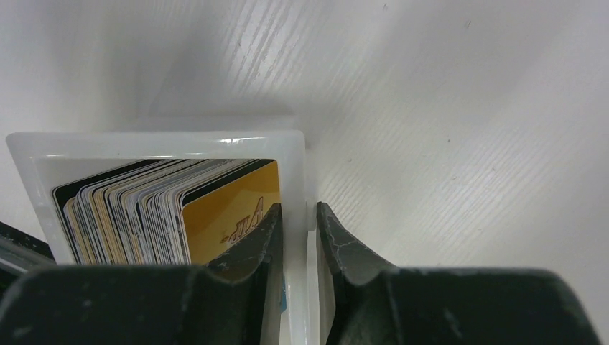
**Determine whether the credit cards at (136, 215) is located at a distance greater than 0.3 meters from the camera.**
no

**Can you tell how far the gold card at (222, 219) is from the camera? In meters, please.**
That's 0.152 meters.

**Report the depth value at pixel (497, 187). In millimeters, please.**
193 millimeters, roughly.

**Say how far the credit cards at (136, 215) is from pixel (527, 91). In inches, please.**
About 8.3 inches, straight-line.

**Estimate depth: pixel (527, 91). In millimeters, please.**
170 millimeters or so.

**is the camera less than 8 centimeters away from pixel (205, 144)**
no

